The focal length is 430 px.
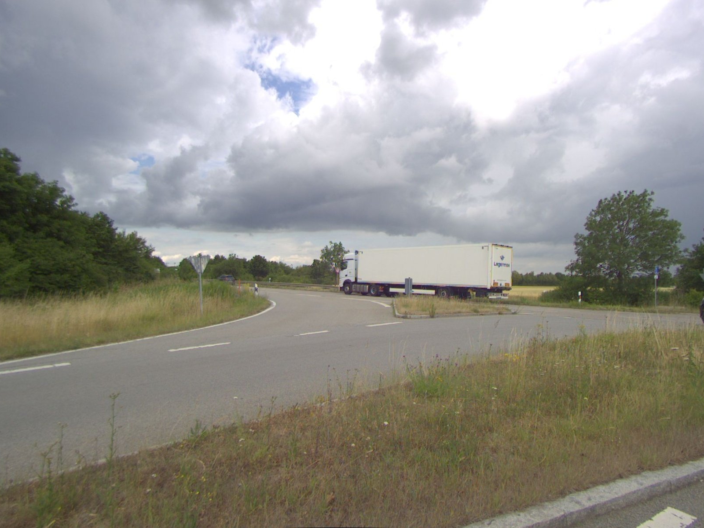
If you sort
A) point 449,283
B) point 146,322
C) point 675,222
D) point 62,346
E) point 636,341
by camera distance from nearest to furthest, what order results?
1. point 636,341
2. point 62,346
3. point 146,322
4. point 449,283
5. point 675,222

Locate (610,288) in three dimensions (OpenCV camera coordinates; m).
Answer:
(20.33, 1.87, 34.74)

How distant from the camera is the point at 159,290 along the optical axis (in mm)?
20671

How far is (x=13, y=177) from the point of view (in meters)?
23.5

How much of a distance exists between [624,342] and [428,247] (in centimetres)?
2504

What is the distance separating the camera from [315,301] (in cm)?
2199

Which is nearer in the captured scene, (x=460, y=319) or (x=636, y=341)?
(x=636, y=341)

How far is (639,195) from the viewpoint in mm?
34159

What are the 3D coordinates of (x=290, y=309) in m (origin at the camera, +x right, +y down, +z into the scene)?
(-2.55, 1.80, 17.72)

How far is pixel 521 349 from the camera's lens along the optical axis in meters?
7.89

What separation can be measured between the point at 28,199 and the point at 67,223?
91.1 inches

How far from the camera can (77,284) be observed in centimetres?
2405

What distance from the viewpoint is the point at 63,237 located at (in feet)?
84.1

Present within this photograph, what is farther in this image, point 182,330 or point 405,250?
point 405,250

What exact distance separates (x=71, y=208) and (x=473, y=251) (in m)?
26.7

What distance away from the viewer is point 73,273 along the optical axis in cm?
2421

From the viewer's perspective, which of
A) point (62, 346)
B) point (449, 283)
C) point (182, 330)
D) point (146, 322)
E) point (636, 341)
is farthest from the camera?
point (449, 283)

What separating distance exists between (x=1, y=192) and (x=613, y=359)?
89.2 ft

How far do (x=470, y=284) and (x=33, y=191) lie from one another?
27.6 m

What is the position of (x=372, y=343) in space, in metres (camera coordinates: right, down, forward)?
(0.44, 1.63, 9.26)

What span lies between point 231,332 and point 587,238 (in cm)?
3328

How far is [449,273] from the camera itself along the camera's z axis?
31359 mm

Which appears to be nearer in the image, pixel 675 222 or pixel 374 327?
pixel 374 327
